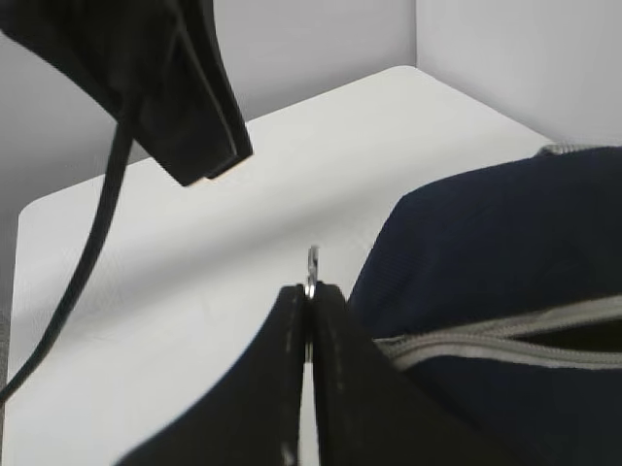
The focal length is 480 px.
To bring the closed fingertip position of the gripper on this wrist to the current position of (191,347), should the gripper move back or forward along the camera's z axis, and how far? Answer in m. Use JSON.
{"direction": "forward", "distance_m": 0.303}

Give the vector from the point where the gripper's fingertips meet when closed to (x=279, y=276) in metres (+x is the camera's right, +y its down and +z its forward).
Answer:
(-0.032, 0.035, 0.349)

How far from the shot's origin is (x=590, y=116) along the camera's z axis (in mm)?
504

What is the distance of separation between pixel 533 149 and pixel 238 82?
0.42 m

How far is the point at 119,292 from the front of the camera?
496mm

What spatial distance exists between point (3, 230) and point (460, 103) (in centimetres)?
68.9

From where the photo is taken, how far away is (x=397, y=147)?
60.6 centimetres

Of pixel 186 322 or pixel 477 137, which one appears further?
pixel 477 137

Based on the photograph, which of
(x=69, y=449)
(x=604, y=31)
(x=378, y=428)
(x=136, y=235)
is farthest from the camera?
(x=136, y=235)

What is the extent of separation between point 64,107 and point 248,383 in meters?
0.68

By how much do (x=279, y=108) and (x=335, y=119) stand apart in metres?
0.12

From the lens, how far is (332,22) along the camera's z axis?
0.71m

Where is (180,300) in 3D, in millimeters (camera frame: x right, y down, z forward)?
(-131, 84, 471)

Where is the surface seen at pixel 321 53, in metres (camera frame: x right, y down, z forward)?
(0.012, -0.248, 0.734)

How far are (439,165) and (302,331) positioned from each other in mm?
496

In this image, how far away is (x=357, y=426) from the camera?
0.208 ft

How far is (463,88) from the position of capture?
2.312 feet

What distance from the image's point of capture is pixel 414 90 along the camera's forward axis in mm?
713

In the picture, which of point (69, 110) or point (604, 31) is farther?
point (69, 110)

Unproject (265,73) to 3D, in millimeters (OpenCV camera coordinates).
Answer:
(-72, -216, 724)

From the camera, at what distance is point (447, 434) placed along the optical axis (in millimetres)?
61

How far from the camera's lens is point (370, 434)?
61 millimetres

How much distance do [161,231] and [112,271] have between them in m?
0.07

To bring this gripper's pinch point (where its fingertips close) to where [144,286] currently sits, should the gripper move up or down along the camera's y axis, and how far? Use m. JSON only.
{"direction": "down", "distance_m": 0.049}

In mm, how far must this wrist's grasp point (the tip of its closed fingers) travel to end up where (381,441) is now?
62

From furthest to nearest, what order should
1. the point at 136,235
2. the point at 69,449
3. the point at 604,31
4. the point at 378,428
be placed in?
the point at 136,235, the point at 604,31, the point at 69,449, the point at 378,428
